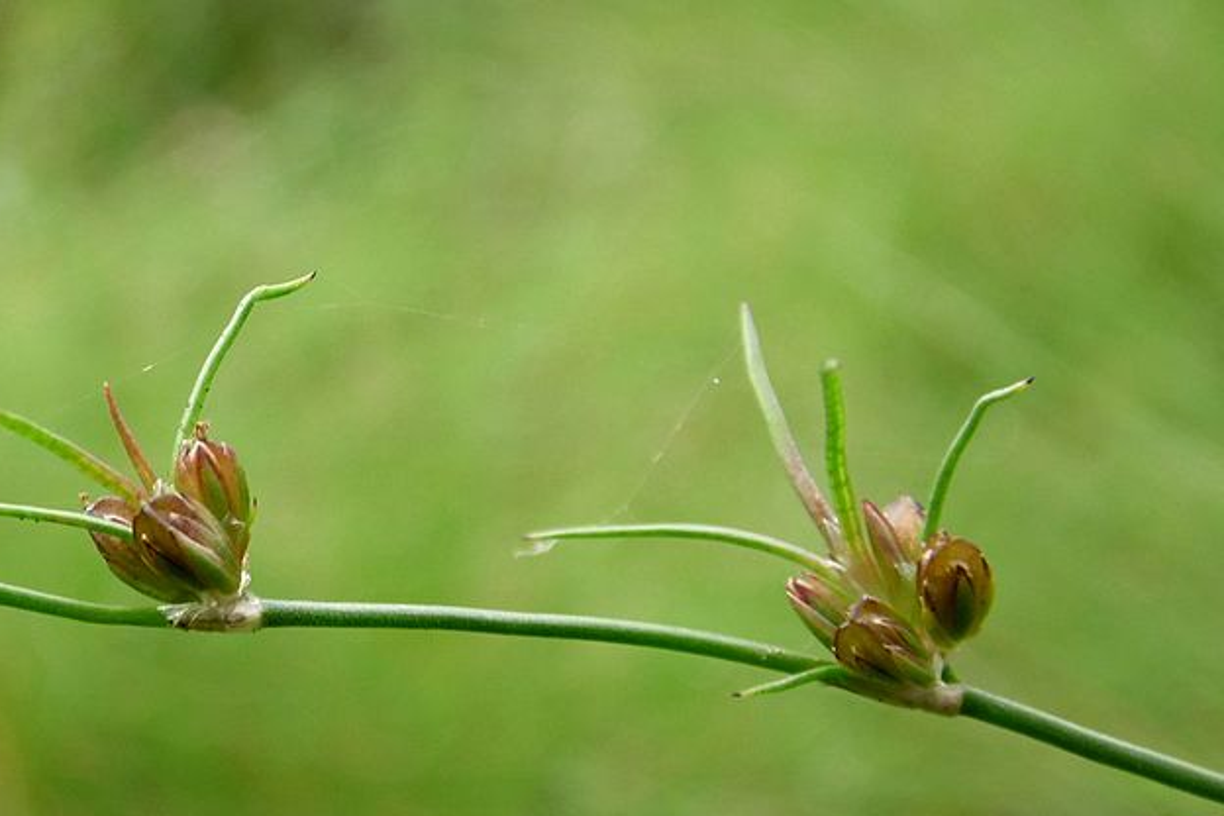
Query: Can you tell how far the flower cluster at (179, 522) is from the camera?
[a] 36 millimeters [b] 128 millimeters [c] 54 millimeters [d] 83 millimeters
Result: d
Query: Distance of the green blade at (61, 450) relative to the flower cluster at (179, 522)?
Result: 4 millimeters
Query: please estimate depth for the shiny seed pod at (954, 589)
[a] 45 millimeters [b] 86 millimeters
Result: b
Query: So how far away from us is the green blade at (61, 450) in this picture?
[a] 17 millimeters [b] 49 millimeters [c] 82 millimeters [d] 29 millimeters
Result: c
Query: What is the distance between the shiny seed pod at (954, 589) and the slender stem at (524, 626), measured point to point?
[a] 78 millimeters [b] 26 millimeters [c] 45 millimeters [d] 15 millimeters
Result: d
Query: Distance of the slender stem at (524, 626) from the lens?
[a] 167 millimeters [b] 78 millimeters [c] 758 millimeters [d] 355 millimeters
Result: b
